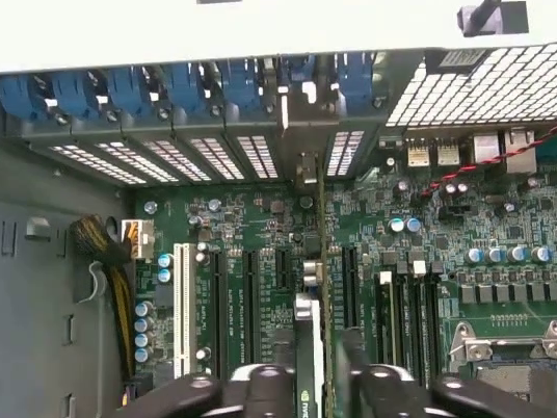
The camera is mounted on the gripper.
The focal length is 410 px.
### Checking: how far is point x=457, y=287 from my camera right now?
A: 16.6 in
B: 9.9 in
B

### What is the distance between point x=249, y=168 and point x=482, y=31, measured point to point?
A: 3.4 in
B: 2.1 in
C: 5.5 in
C

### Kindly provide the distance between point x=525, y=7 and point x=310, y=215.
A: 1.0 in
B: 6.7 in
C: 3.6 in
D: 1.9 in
B

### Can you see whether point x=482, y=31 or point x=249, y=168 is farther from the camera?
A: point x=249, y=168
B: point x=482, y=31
A

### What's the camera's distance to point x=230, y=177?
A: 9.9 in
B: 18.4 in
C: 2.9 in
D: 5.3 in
A

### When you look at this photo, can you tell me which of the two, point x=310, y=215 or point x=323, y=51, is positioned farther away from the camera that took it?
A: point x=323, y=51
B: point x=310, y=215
B

